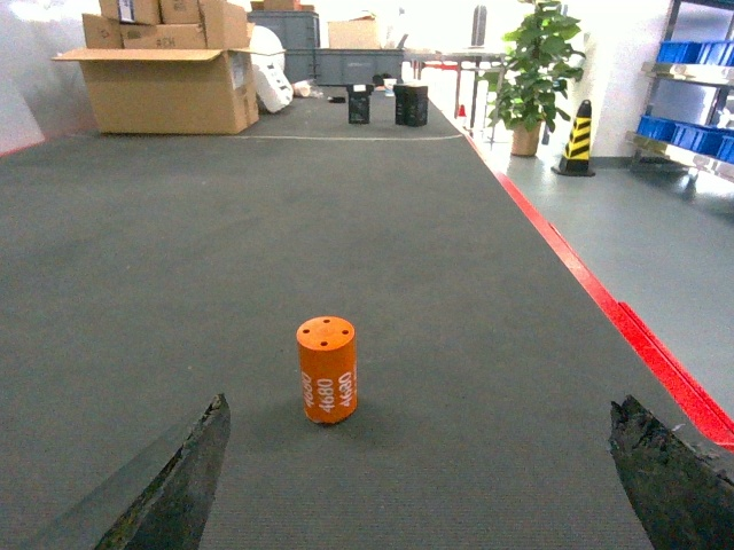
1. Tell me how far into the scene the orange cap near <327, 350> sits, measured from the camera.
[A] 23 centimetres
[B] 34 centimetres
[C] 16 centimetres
B
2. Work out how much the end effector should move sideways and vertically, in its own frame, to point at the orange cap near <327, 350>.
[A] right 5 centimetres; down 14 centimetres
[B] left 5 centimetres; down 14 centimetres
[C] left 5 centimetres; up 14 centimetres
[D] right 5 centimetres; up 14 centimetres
B
